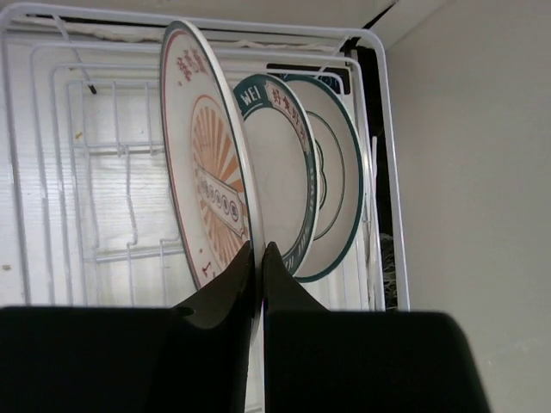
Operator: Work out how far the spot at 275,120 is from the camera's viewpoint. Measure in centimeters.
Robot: Depth: 27.1 centimeters.
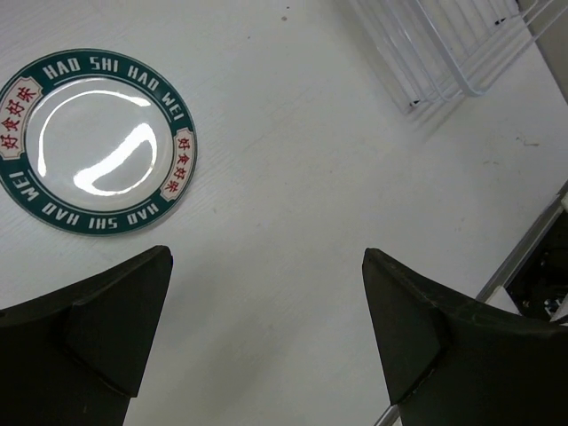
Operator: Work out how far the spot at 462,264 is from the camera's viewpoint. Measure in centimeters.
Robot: Depth: 51.8 centimeters.
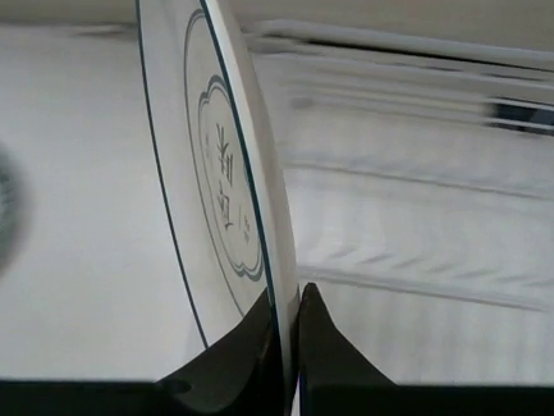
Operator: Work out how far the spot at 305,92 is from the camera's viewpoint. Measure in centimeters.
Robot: Depth: 53.6 centimeters.
